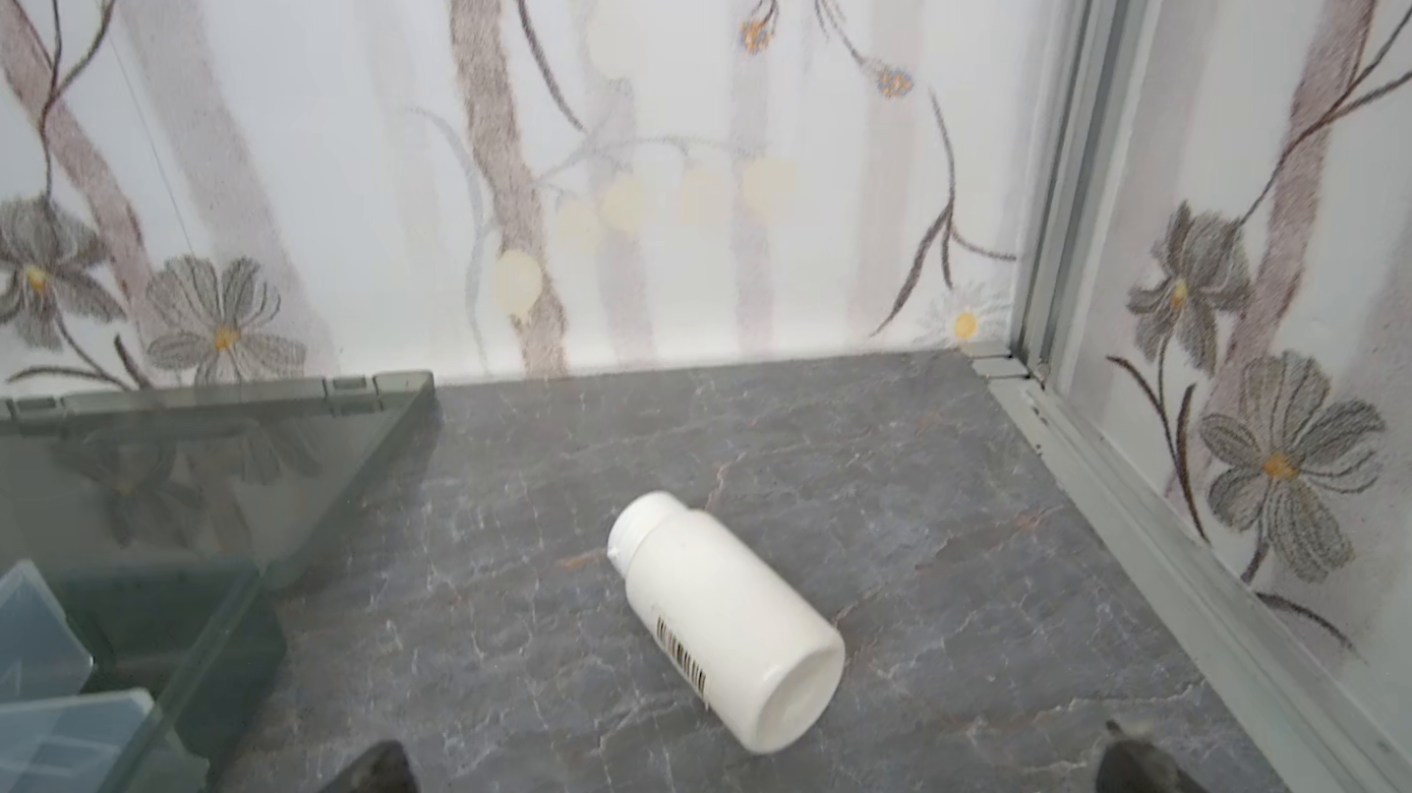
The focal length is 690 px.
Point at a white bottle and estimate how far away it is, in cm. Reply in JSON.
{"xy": [761, 656], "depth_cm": 23.4}
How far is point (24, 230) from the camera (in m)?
0.442
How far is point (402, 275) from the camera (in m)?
0.484
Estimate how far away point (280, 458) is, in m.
0.403
